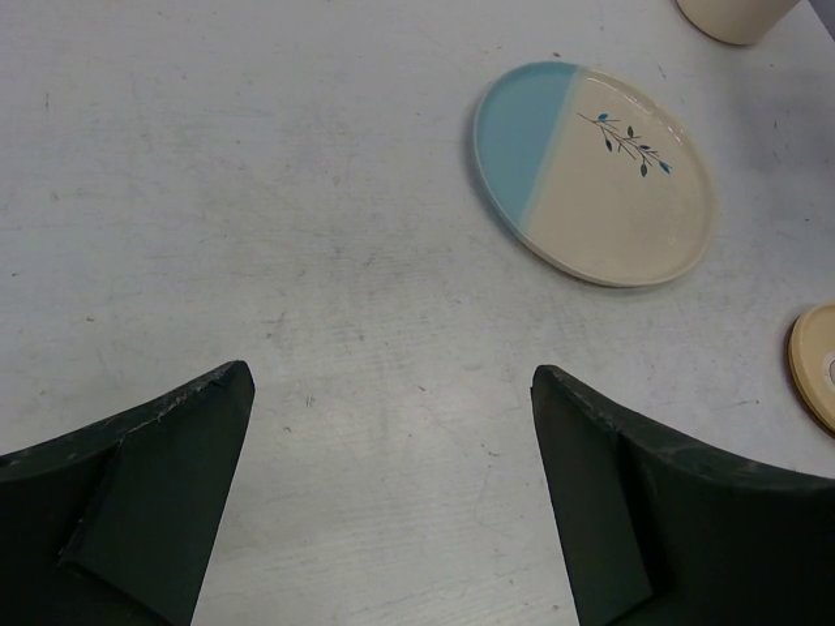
After a vertical cut through the gripper's center, which piece, right or left, should I keep to hold on to the beige dial lid at pixel (813, 335)?
right
Which direction, left or right, would a camera pan that heads away from the beige dial lid at pixel (813, 335)?
left
